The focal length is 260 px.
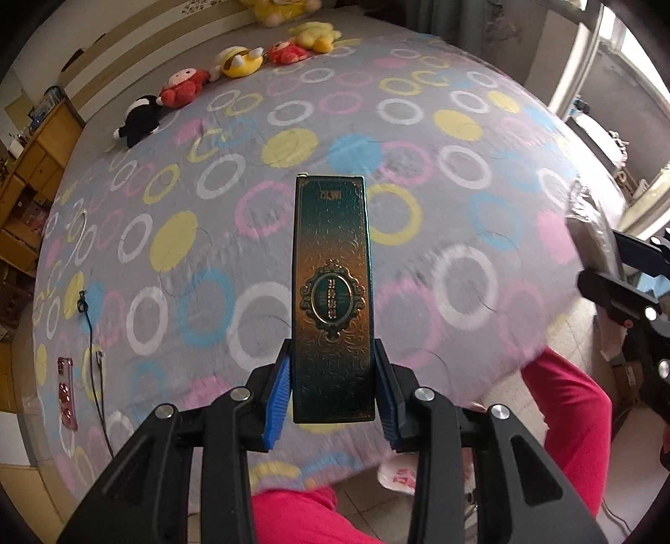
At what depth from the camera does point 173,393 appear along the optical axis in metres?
0.288

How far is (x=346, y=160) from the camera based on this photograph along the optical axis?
1.307 feet

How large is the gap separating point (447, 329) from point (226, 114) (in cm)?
66.4

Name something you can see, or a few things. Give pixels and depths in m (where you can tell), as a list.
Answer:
- dark cable (101, 383)
- pink phone case (67, 393)
- dark green box (333, 301): 0.109 m

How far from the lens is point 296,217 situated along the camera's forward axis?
11.7 cm

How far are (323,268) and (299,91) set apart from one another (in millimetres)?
617

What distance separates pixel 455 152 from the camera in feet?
1.288

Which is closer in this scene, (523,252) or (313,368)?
(313,368)

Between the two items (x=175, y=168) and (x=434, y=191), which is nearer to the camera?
(x=434, y=191)

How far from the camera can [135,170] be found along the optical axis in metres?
0.485

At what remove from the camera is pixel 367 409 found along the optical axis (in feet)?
0.323

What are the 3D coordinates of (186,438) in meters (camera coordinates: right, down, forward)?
(-0.046, 0.049, 0.060)

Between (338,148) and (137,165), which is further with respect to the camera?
(137,165)

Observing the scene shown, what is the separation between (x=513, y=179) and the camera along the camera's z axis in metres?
0.363

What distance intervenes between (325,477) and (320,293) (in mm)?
275

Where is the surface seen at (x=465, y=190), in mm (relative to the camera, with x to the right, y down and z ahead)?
(217, -149, 360)

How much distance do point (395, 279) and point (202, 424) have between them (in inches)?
11.21

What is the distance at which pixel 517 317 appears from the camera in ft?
0.928
